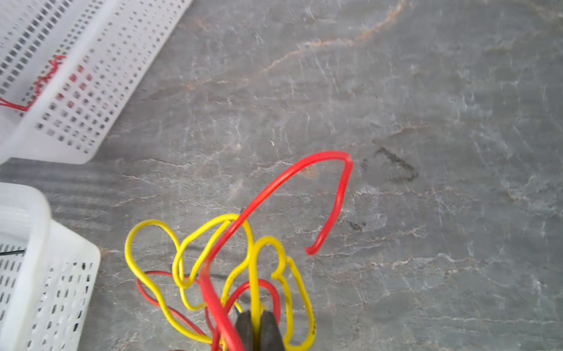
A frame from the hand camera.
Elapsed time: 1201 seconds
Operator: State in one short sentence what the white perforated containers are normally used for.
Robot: They are normally used for storing and sorting small items.
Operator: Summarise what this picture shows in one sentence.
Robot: Tangled red and yellow wires are held at the bottom of the view above a grey veined surface, with white perforated plastic baskets on the left.
Operator: How far does the camera sit from the tabletop at x=442, y=75, in cm?
Robot: 28.3
Operator: How far does the spot at pixel x=311, y=209 lie from the point of view of this shot, in cm?
Robot: 25.6
Operator: So how far away from us is the spot at pixel x=0, y=310 in this picture, in cm?
Robot: 25.4
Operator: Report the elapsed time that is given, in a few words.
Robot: 1201 seconds
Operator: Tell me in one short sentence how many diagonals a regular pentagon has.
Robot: A regular pentagon has five diagonals.
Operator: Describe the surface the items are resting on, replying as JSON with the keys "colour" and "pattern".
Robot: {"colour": "grey", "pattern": "marble-like veins"}
Operator: Is the spot at pixel x=26, y=10 at a shallower depth than the spot at pixel x=373, y=96? Write 1 for yes and 0 for no.
Robot: 0
